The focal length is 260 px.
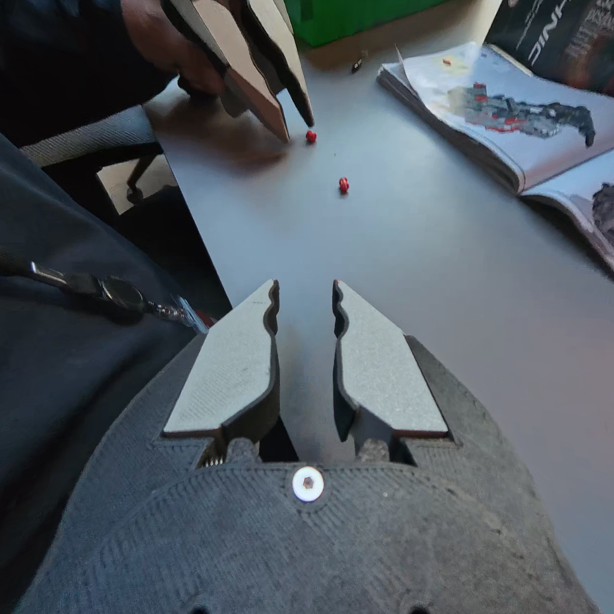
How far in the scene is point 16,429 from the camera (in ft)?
0.375

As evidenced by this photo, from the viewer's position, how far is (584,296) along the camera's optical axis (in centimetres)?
16.7

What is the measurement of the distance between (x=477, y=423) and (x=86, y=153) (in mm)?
440

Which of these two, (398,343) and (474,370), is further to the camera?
(474,370)

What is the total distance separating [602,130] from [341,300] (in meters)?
0.278

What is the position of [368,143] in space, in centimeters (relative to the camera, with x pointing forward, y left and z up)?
(23.9, -5.7, 15.2)

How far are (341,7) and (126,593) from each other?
0.455 metres

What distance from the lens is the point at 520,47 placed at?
26.3 centimetres

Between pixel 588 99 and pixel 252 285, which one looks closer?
pixel 252 285

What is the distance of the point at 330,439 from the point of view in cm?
14.4

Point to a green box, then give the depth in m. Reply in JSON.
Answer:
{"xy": [349, 20], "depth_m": 0.301}

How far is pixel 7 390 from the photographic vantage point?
11.7 centimetres

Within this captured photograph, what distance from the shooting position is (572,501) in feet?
0.413

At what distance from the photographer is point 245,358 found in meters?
0.084

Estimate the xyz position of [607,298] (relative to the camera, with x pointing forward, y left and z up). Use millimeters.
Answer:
(166, -193, 5)

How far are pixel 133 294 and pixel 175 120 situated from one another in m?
0.206

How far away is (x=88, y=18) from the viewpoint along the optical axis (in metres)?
0.213
